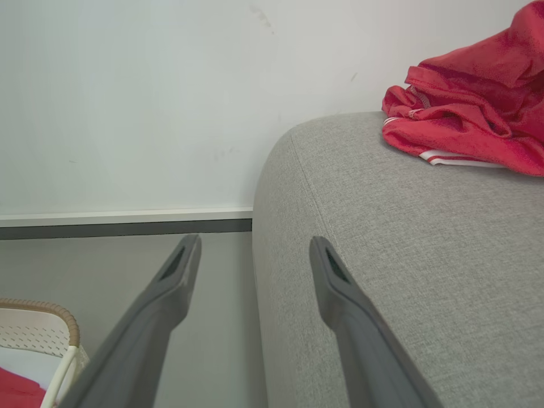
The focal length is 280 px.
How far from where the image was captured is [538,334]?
131mm

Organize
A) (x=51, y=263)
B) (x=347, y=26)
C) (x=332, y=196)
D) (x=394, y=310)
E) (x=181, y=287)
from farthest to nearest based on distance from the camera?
(x=51, y=263), (x=347, y=26), (x=332, y=196), (x=394, y=310), (x=181, y=287)

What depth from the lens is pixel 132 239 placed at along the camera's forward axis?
616 millimetres

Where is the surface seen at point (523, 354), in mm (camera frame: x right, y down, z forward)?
(120, 72, 125)

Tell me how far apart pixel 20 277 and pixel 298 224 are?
60.9cm

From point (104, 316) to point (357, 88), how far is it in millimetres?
611

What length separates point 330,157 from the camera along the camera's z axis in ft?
0.929

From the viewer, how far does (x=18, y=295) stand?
47.7cm

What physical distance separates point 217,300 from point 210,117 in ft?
1.118

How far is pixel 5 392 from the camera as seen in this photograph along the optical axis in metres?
0.297

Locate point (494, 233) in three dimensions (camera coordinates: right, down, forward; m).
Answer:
(0.145, 0.019, 0.181)

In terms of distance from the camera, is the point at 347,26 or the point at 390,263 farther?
the point at 347,26

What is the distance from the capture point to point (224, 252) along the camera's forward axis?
615 millimetres

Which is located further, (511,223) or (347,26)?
(347,26)

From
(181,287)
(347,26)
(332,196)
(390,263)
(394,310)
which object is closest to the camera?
(181,287)

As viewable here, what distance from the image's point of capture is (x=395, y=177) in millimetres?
238

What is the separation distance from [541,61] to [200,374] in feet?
1.697

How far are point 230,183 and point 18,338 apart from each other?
16.86 inches

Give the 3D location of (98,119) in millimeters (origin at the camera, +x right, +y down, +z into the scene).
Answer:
(-300, -147, 466)

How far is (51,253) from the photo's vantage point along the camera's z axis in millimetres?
566

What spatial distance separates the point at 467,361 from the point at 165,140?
51.6 cm

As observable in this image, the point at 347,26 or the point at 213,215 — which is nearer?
the point at 347,26

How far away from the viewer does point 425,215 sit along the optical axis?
201 mm
